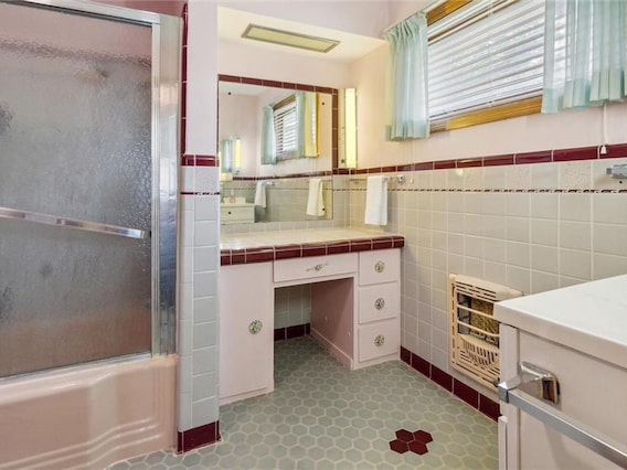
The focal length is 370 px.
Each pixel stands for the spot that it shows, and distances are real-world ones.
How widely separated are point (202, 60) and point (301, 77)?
1.15m

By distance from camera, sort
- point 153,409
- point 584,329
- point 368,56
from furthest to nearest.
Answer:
point 368,56 → point 153,409 → point 584,329

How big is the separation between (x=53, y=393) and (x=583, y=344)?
1568 mm

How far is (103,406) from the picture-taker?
53.6 inches

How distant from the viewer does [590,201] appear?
4.34ft

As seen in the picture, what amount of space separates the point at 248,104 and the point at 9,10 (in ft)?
3.99

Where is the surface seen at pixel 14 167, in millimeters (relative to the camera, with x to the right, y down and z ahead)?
(-1093, -249, 1296)

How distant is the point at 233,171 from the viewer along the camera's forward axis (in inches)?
89.8

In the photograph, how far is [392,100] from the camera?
6.88 feet

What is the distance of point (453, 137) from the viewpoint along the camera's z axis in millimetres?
1870

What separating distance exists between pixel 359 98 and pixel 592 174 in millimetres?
1565

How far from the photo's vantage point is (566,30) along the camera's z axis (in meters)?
1.32

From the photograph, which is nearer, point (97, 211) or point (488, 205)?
point (97, 211)

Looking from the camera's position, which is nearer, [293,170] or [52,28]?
[52,28]

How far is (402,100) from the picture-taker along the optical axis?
2023mm

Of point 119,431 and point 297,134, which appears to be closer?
point 119,431

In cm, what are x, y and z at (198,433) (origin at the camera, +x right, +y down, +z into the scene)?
(-47, 80, 146)

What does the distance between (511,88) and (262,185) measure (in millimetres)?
1446

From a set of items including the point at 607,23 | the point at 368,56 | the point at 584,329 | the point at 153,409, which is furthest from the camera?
the point at 368,56

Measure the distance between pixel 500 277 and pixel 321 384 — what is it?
103 cm

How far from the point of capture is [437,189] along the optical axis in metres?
1.93

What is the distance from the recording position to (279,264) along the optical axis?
5.96ft

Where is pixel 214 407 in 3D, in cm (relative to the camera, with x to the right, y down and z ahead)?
(-41, 72, 150)
